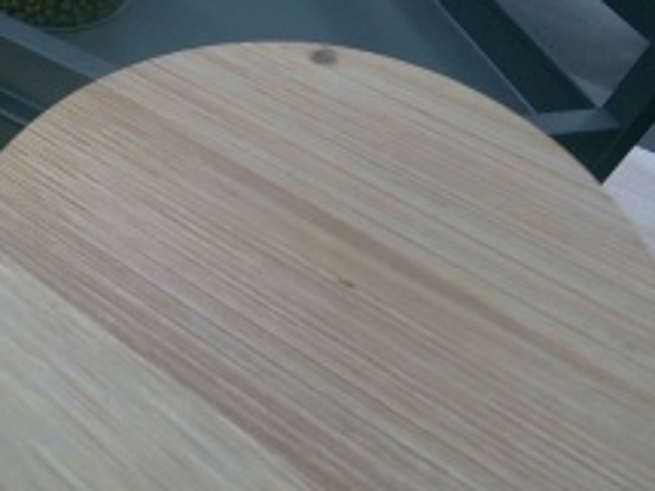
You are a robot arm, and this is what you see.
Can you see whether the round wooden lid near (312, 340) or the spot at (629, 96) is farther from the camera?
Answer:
The spot at (629, 96).
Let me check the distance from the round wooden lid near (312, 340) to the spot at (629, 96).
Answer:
19.2 centimetres.
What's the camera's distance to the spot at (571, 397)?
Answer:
7.1 centimetres.
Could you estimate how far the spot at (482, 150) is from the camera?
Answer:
8.8 centimetres.
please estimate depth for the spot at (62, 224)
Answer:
7.2 centimetres.
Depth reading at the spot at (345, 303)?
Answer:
7.2 centimetres.
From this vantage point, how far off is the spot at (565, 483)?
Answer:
6.5 centimetres.
